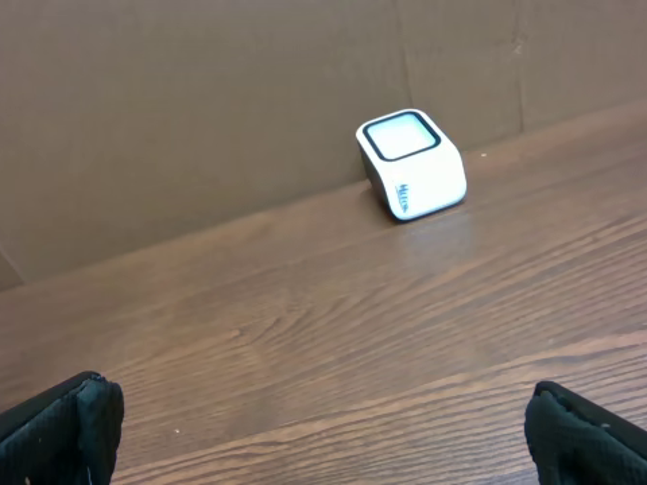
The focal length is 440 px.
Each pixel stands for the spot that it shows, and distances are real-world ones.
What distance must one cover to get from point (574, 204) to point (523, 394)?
0.239m

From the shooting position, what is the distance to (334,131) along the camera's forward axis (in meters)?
0.596

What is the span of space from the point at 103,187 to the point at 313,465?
51.4 centimetres

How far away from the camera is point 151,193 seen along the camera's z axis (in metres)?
0.626

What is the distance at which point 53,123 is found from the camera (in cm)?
57.0

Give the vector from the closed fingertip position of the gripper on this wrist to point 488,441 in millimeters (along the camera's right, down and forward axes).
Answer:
(97, 81, 157)

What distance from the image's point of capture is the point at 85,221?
0.643m

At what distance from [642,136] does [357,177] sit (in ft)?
1.132

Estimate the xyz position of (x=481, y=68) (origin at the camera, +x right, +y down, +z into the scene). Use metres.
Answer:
(0.205, -0.226, 0.566)

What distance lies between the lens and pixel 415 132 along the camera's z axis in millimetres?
501

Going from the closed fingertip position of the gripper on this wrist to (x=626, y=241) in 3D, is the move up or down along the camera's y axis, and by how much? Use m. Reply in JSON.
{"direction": "up", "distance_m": 0.034}

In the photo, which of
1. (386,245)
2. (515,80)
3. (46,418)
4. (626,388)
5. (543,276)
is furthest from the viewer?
(515,80)

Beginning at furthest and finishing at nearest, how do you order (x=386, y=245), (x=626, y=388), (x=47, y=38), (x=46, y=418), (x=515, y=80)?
1. (x=515, y=80)
2. (x=47, y=38)
3. (x=386, y=245)
4. (x=626, y=388)
5. (x=46, y=418)

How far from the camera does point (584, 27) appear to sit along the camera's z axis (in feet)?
1.815

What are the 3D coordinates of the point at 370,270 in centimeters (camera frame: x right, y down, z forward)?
(4.5, 2.7, 43.1)

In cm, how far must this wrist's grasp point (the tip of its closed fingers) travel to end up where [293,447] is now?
21.3

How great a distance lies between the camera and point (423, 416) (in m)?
0.276

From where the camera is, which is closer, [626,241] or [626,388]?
[626,388]

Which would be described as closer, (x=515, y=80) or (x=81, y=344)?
(x=81, y=344)

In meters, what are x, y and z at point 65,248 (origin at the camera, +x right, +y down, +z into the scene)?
(-0.397, 0.009, 0.665)

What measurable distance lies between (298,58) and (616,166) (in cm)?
38.3

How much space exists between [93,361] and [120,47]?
14.61 inches

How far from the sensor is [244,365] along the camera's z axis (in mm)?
362

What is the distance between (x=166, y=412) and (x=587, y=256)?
1.187 feet

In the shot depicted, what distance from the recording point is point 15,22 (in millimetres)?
508

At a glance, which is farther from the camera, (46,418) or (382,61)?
(382,61)

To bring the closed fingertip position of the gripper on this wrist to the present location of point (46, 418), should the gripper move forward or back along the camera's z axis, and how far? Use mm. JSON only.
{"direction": "back", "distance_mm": 22}
